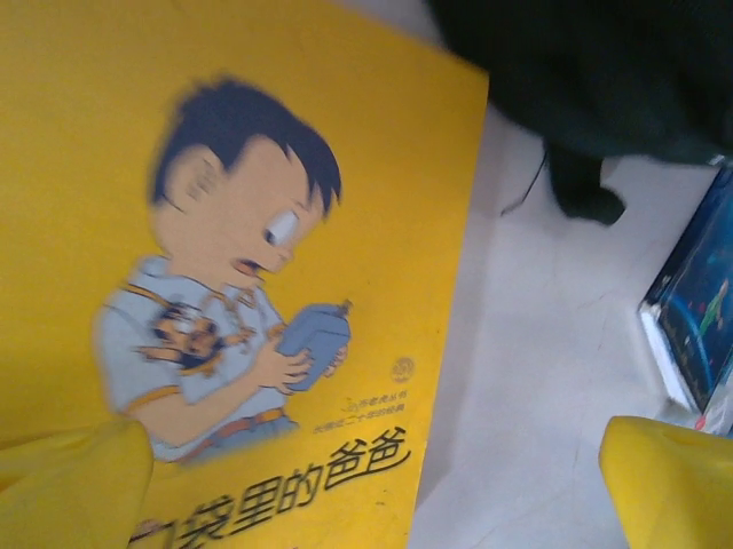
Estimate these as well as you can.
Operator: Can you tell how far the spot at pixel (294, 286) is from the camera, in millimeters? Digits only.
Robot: 131
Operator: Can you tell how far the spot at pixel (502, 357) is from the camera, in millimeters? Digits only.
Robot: 218
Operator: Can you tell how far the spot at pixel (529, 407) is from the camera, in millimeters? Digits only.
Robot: 243
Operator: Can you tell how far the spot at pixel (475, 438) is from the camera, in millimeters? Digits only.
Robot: 220
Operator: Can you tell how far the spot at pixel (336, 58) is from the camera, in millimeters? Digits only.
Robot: 124
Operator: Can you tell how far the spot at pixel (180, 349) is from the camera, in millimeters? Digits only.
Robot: 116
